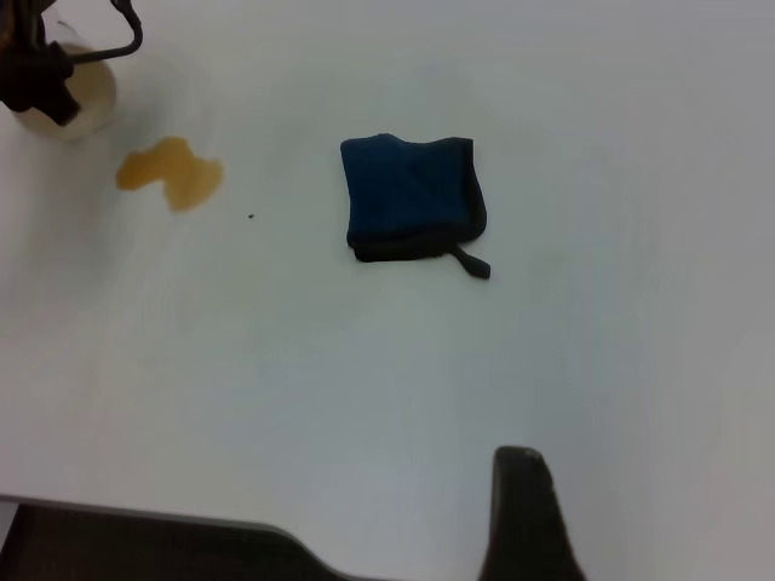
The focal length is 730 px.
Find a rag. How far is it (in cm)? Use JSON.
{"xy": [409, 196], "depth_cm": 58.4}
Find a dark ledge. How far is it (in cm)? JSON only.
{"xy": [145, 552], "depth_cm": 46.7}
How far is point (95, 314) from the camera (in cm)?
55.5
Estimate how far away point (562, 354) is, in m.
0.516
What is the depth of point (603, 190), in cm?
59.2
